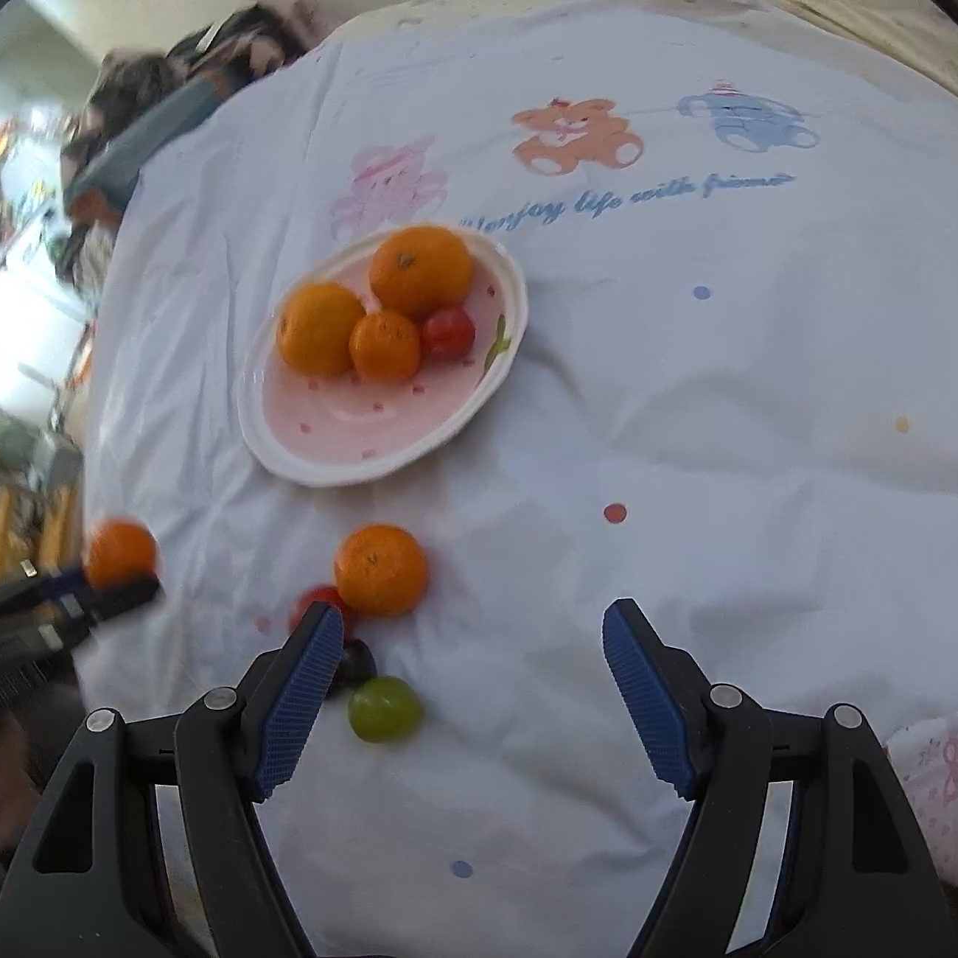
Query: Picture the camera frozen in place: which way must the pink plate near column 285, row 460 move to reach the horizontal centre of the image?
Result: right
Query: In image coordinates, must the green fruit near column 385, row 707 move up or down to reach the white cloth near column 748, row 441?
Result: up
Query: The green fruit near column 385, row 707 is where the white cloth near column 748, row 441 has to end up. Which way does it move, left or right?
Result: left
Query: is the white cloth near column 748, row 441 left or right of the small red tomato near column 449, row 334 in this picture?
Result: right
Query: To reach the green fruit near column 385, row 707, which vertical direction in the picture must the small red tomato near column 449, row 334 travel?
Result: down
